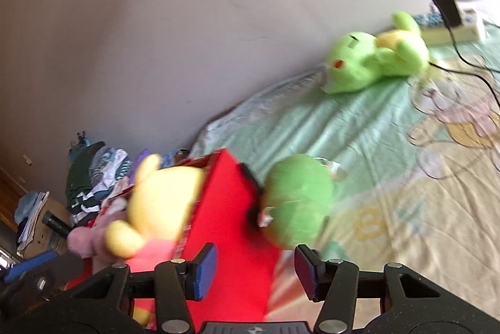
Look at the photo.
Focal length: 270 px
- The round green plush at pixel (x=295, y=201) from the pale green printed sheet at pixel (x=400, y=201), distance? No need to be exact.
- around 115 millimeters
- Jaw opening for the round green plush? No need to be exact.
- around 69 millimeters
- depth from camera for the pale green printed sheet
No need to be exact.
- around 245 millimeters
